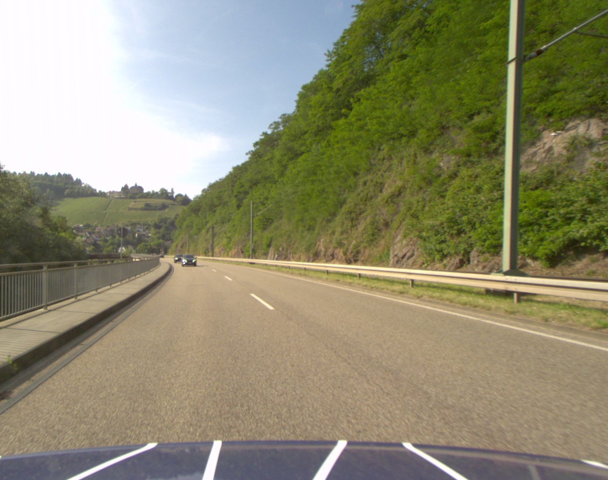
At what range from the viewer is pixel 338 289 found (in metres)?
16.6

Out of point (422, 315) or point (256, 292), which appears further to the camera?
point (256, 292)

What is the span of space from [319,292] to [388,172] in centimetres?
2200

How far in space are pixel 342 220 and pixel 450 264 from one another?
16.4 m

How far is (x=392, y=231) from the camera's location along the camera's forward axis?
31.1m

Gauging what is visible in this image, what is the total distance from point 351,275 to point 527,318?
362 inches

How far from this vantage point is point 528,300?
856 cm

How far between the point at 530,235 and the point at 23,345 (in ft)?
63.6

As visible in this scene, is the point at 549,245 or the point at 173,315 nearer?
the point at 173,315

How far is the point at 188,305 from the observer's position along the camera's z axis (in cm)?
1165

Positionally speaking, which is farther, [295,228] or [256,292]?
[295,228]

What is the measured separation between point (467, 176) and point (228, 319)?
20.0 metres

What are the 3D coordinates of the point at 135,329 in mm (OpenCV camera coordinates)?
(-3889, 2061, 7792)

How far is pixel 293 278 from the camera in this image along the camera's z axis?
923 inches

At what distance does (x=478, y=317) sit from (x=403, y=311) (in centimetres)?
180

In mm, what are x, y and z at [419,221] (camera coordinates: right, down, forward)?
(7594, -1193, 28490)

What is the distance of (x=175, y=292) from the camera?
1553 cm

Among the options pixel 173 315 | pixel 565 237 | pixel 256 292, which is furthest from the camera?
pixel 565 237

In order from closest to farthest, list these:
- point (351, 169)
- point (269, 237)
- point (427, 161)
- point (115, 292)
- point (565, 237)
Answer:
point (115, 292), point (565, 237), point (427, 161), point (351, 169), point (269, 237)

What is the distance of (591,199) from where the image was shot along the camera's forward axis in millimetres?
16514

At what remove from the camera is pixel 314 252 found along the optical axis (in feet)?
139

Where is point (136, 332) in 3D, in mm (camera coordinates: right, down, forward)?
(-3661, 2038, 7384)

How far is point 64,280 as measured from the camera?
9.23m
